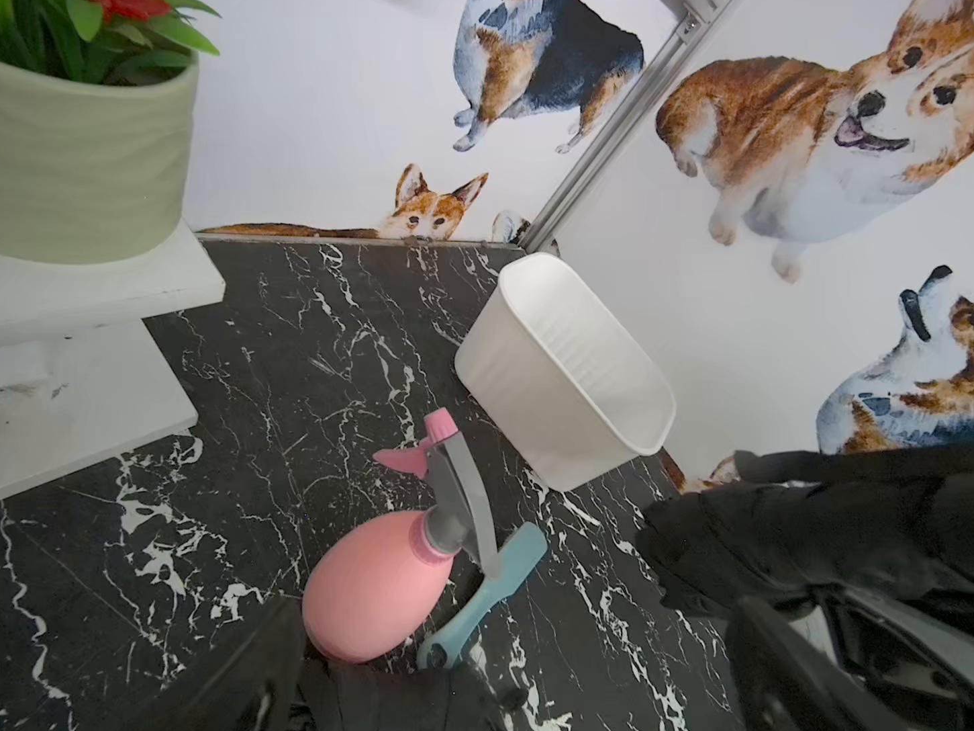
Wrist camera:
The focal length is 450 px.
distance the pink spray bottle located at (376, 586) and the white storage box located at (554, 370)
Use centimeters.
Just about 24.3 centimeters.

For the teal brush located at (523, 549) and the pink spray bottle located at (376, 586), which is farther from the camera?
I think the teal brush.

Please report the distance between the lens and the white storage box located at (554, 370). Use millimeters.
The depth is 443 millimeters.

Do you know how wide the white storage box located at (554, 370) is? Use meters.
Something like 0.207 meters.

